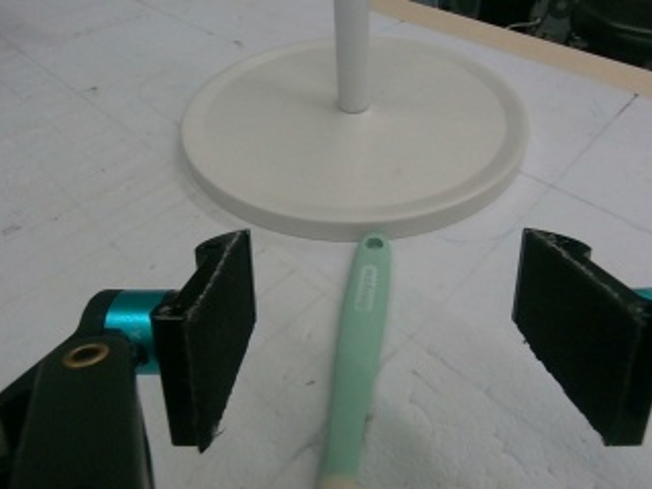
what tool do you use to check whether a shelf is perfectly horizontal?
A spirit level

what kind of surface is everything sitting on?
It's a whitish, marked-up tabletop with faint lines and scuffs.

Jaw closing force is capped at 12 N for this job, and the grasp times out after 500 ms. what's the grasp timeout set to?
The grasp timeout is 500 ms.

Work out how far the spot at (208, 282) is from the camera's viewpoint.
8 cm

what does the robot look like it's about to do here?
Probably pick up the green-handled utensil

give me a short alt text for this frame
Open gripper over a green-handled utensil near a round white base

